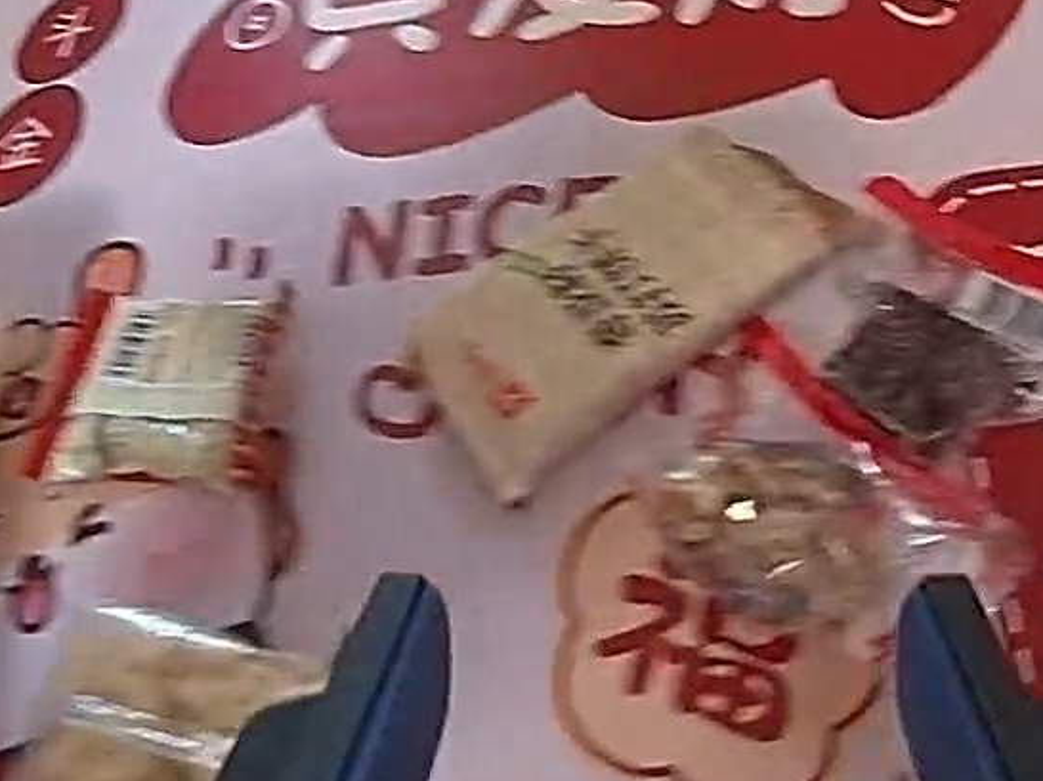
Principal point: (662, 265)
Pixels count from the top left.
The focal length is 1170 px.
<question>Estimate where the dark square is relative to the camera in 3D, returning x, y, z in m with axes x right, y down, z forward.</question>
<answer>(0.061, 0.016, 0.292)</answer>
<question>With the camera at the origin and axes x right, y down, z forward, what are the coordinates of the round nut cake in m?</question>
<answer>(0.023, 0.058, 0.284)</answer>
